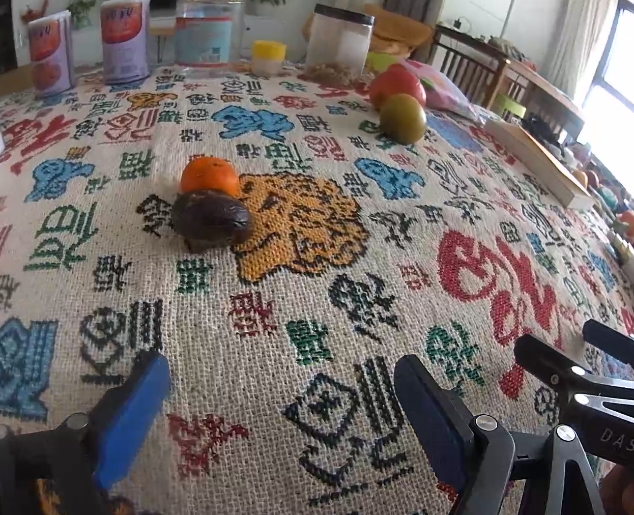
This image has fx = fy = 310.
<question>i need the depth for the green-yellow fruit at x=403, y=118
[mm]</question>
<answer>about 277mm</answer>
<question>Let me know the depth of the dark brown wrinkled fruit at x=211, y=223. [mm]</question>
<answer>about 134mm</answer>
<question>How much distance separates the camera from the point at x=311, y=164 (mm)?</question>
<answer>about 229mm</answer>
